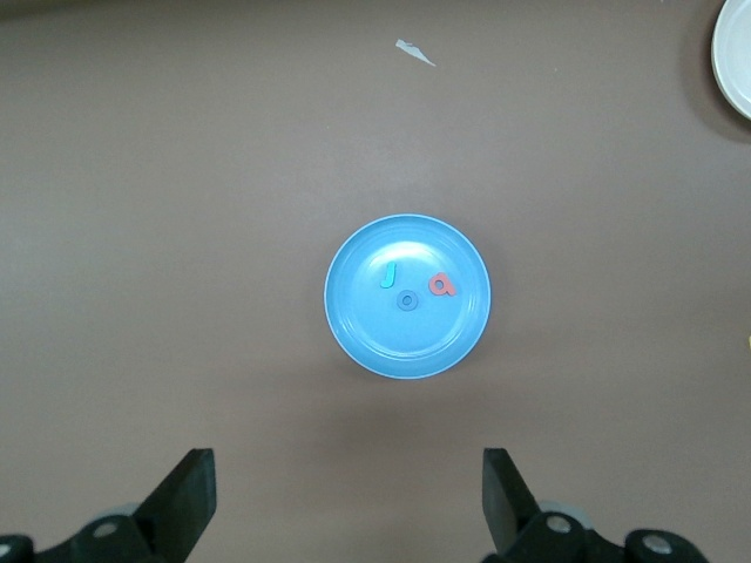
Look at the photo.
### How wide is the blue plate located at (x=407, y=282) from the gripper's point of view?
roughly 0.196 m

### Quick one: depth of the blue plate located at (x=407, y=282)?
0.555 m from the camera.

